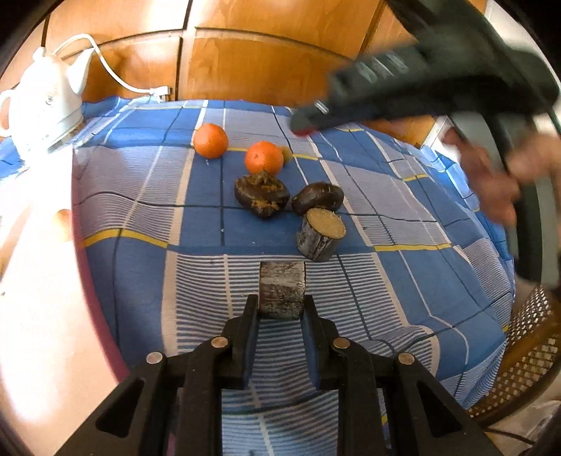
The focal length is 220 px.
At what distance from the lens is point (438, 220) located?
0.282 meters

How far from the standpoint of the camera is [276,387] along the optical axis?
0.093 m

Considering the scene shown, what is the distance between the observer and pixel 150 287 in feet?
0.340

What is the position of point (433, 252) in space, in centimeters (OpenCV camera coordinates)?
(19.4, 0.9, 22.1)

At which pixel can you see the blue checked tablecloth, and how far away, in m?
(140, 288), 0.102 m

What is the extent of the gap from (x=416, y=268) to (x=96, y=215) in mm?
298

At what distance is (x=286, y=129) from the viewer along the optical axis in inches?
12.51

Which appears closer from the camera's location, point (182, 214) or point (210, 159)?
point (182, 214)

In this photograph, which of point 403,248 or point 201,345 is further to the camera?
point 403,248

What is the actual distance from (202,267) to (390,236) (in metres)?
0.190

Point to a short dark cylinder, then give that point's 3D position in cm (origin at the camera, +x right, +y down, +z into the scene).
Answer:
(282,289), at (0.2, 2.2, 10.4)

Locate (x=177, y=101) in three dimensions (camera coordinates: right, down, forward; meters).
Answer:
(-0.196, -0.279, 0.317)

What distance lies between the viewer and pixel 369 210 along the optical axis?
0.771 feet

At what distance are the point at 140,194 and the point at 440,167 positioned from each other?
725 millimetres

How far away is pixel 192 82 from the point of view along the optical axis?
328 millimetres

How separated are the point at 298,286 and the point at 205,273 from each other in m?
0.066

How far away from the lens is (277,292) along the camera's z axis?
0.104 m

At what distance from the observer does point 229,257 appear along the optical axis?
15.0 centimetres

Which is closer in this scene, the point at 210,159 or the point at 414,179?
the point at 210,159
